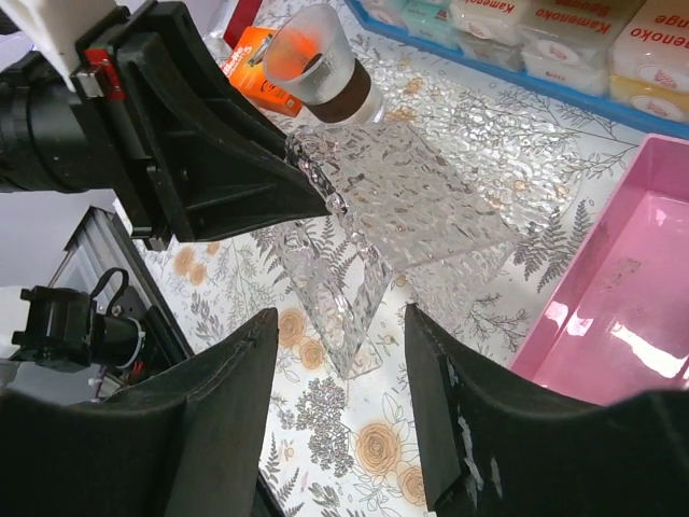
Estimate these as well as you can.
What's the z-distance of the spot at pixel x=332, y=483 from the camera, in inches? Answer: 14.0 in
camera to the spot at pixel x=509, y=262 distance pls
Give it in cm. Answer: 33.0 cm
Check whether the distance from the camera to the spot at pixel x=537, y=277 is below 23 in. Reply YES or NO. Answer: YES
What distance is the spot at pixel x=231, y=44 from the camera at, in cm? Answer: 62.1 cm
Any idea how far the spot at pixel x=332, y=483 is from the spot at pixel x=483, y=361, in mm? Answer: 311 mm
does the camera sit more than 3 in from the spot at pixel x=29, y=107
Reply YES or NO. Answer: YES
